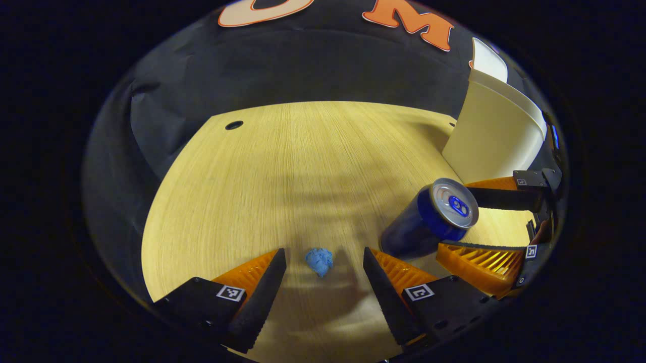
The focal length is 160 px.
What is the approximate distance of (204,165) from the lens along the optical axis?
245mm

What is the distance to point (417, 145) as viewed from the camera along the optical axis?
0.314 m

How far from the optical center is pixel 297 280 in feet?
0.461

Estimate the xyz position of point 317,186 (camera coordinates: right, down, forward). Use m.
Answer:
(-0.008, 0.001, 0.225)

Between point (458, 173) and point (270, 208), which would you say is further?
point (458, 173)

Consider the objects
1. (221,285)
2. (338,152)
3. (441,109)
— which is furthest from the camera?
(441,109)

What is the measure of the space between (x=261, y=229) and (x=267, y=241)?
0.061ft

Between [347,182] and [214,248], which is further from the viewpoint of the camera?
[347,182]

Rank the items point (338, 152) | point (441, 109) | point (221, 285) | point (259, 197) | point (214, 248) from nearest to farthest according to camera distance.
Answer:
point (221, 285)
point (214, 248)
point (259, 197)
point (338, 152)
point (441, 109)

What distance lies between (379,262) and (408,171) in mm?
200

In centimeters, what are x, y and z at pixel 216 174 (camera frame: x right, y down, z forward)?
(-18.0, -2.3, 23.1)

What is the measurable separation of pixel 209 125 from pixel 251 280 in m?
0.471

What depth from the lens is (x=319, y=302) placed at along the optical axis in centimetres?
12.5

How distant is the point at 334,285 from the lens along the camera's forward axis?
0.139 meters

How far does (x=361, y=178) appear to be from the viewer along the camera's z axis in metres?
0.238

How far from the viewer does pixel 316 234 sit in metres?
0.178

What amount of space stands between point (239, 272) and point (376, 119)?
44.2 centimetres

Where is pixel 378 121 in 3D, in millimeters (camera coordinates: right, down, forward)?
(144, -190, 370)

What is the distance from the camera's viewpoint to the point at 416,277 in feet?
0.275

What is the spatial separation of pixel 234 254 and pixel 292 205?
0.335 ft

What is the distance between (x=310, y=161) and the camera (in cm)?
25.9

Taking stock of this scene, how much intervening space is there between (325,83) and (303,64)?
3.74 inches

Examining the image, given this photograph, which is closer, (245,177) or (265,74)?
(245,177)
